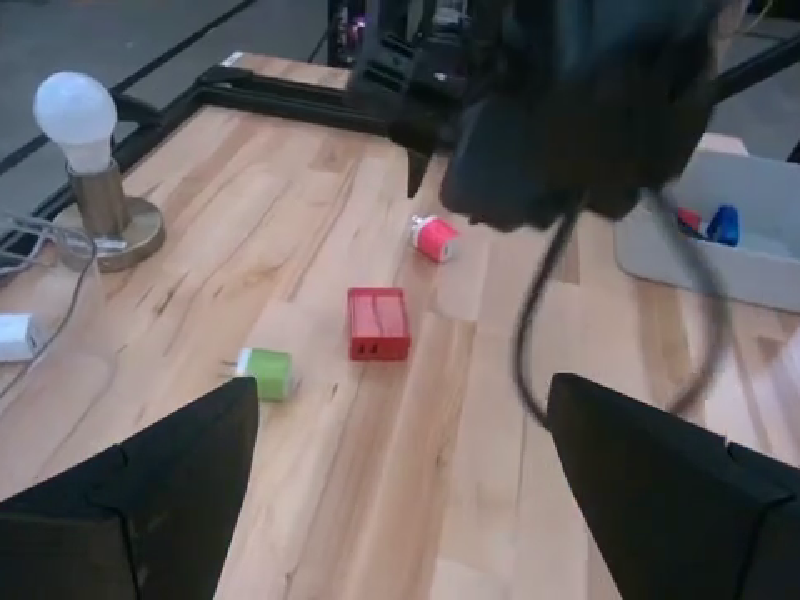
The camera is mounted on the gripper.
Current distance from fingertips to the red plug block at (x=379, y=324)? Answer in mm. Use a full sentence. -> Right now, the red plug block at (x=379, y=324) is 319 mm from the gripper tips.
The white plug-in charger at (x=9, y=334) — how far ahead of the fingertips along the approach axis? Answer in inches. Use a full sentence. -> The fingertips would draw level with the white plug-in charger at (x=9, y=334) after a forward move of 10.0 in.
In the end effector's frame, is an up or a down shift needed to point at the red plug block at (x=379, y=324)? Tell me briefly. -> Move the gripper down.
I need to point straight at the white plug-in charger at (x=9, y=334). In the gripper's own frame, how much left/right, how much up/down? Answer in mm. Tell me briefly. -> It's 262 mm to the left and 94 mm down.
